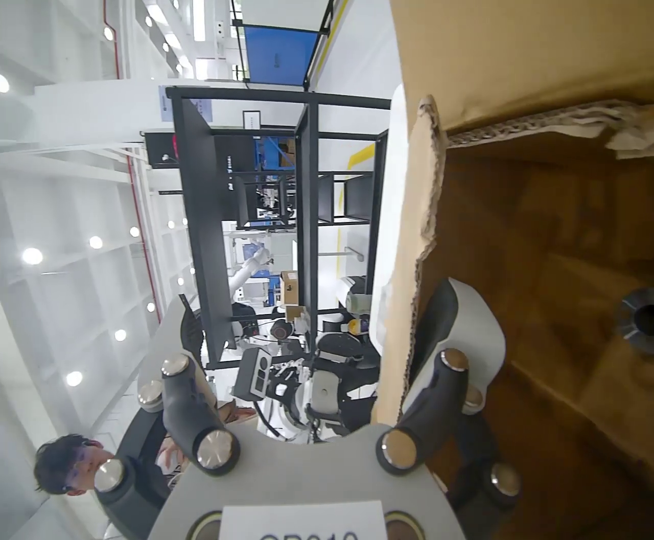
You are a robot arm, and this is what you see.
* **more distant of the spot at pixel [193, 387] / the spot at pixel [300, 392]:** the spot at pixel [300, 392]
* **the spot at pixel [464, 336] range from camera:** 0.074 m
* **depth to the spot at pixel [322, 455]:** 0.064 m
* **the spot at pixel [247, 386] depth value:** 0.334 m
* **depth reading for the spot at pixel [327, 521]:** 0.057 m
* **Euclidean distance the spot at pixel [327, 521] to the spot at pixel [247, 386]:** 0.307 m
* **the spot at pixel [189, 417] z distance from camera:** 0.066 m
